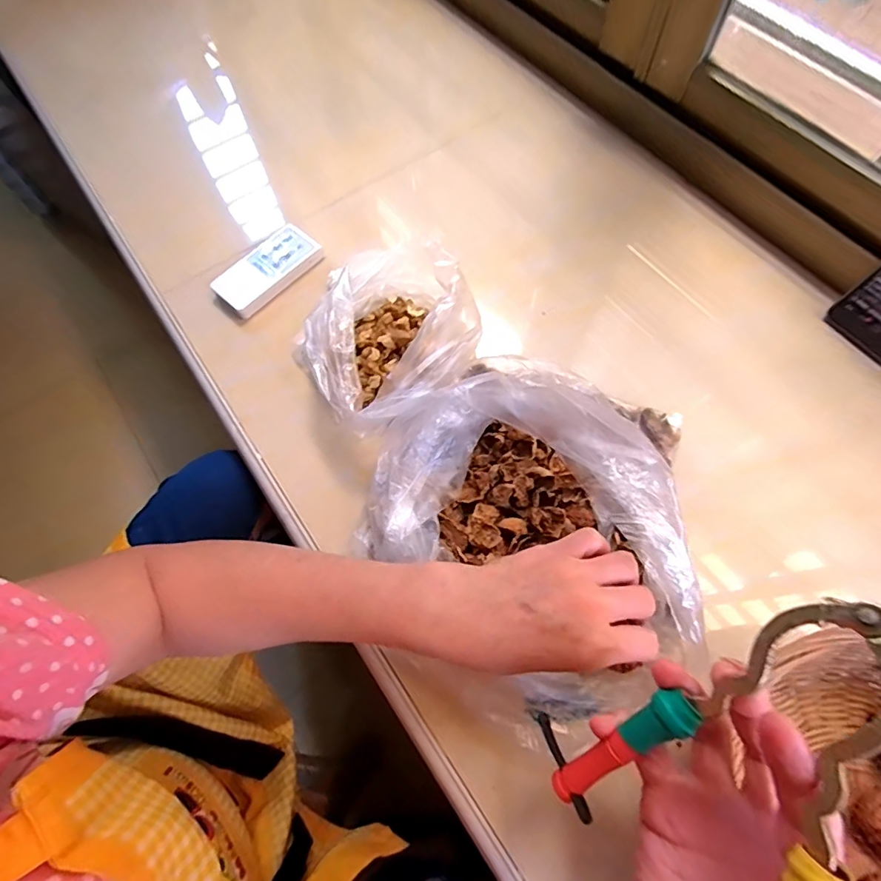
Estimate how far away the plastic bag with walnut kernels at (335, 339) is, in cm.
40.6
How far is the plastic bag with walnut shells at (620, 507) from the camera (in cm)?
31.7
